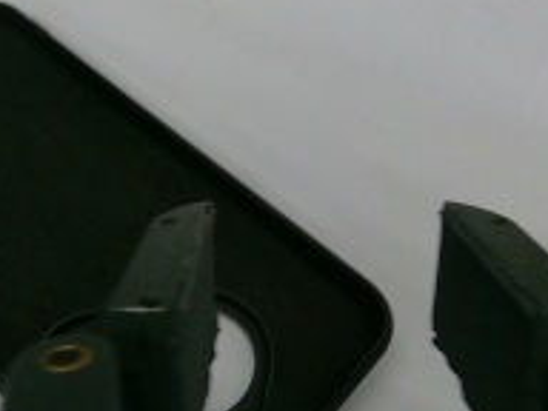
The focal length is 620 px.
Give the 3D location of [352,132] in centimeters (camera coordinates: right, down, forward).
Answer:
(2.4, -2.3, 19.4)

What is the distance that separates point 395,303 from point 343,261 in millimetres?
18

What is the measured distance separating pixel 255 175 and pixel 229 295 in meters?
0.040

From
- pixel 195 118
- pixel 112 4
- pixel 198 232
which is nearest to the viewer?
pixel 198 232

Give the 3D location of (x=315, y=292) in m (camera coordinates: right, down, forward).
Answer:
(0.011, 0.023, 0.165)

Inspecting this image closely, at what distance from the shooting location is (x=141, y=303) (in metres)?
0.074

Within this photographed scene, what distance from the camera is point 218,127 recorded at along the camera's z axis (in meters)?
0.191

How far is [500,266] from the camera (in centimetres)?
8.2

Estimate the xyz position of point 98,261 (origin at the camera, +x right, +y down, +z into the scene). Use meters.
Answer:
(-0.047, 0.015, 0.165)

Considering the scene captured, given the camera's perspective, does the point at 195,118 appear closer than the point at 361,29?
Yes

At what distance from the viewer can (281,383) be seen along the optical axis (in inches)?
5.99

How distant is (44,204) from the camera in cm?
17.3

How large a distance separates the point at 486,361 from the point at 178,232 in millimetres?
48

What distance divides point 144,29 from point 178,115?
0.038 meters

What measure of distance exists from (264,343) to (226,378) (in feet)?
0.041

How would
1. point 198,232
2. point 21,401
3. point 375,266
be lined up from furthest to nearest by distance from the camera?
point 375,266 → point 198,232 → point 21,401

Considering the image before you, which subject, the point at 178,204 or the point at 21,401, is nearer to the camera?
the point at 21,401

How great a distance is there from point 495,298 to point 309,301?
3.36 inches

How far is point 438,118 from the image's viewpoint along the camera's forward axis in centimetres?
19.9

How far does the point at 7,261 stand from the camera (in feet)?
0.536

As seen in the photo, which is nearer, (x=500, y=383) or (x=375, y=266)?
(x=500, y=383)

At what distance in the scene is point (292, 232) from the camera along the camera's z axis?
0.555 ft

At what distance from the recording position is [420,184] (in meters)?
0.186
